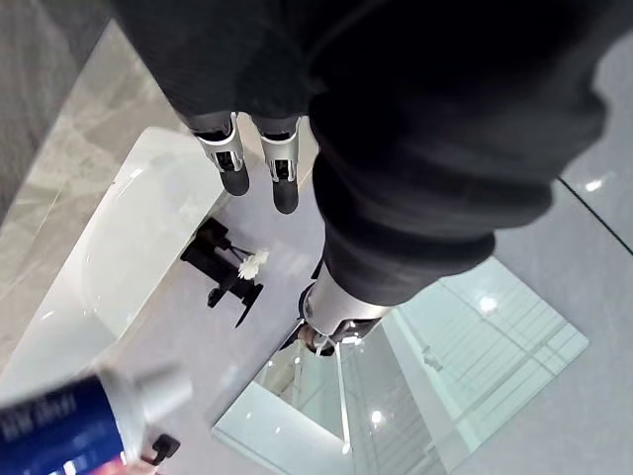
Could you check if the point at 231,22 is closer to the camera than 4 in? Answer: Yes.
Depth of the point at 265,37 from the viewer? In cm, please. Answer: Maybe 6.5 cm.
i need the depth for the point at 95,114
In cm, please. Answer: I'd say 18.1 cm.
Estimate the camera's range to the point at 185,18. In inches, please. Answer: About 2.5 in.
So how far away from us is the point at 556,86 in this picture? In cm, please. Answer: Depth: 4.1 cm.
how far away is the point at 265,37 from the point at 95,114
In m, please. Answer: They're about 0.174 m apart.
